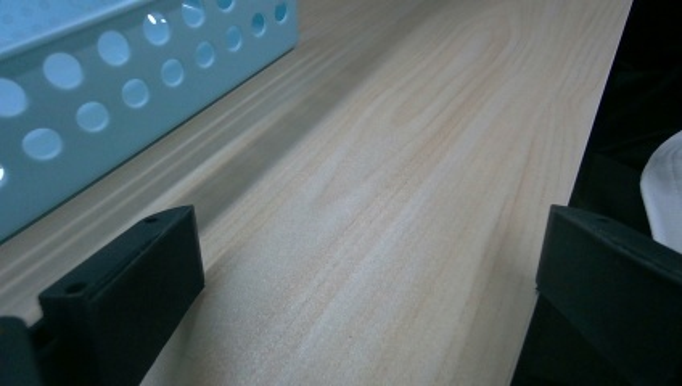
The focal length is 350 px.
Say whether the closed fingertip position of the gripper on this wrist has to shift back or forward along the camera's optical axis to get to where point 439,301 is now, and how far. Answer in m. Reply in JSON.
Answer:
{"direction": "back", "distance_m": 0.020}

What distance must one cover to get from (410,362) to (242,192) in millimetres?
73

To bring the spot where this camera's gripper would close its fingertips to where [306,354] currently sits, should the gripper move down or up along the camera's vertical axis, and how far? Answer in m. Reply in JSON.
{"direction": "down", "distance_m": 0.032}

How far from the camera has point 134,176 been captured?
12.2 centimetres

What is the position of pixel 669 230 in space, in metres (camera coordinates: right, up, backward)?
(0.092, -0.011, -0.097)

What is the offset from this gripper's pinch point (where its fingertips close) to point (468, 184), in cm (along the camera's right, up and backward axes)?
(3.4, 1.1, -0.7)

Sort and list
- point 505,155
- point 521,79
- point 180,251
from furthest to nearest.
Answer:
1. point 521,79
2. point 505,155
3. point 180,251

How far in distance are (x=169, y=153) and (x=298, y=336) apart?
8.5 centimetres

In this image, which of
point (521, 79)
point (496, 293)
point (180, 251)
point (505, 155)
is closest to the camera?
point (180, 251)

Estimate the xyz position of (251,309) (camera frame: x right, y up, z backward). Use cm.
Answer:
(-2.4, -3.1, -9.2)

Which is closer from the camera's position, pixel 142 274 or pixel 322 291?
pixel 142 274

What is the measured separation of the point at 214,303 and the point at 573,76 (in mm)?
182

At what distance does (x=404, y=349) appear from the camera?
85 mm

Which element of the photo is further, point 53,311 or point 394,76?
point 394,76

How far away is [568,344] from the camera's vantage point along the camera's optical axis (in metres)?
0.08

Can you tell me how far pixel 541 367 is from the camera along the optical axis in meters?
0.08

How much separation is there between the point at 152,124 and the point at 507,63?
163 mm

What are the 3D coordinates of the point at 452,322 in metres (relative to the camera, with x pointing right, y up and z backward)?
(0.029, -0.033, -0.090)

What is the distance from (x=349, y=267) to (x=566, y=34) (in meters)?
0.19

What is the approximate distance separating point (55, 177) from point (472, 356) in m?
0.13

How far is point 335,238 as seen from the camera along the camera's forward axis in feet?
0.35

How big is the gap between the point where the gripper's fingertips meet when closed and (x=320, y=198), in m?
0.02

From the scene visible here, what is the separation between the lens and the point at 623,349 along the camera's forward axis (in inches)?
2.49

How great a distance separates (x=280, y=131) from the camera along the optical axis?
0.14m

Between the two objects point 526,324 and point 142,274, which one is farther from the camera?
point 526,324

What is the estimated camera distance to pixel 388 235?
0.11m

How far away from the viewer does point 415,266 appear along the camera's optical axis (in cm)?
10.0
